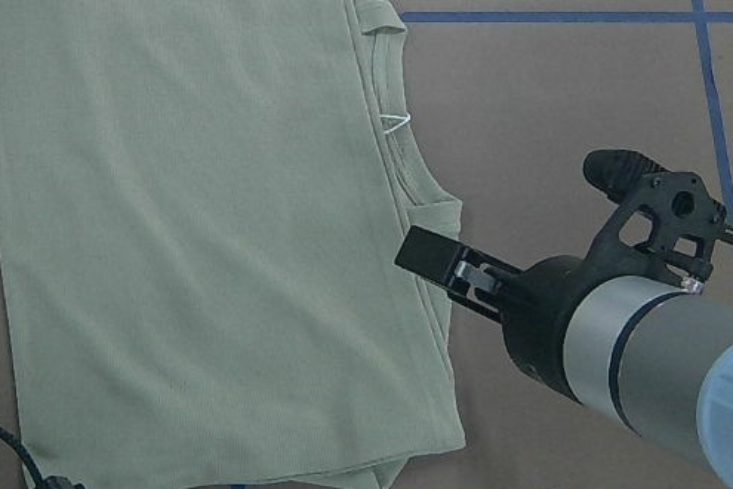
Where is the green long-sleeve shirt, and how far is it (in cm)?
(209, 187), 83.2 cm
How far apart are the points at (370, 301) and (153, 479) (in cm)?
21.3
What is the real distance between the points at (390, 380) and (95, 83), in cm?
33.7
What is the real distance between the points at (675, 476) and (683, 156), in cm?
25.6
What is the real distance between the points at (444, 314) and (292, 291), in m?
0.122
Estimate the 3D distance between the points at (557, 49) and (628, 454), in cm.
33.5
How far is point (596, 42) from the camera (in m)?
0.895
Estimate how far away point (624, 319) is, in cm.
49.9
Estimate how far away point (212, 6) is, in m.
0.889
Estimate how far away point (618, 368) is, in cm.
49.0
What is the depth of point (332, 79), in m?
0.869
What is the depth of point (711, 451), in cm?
43.5
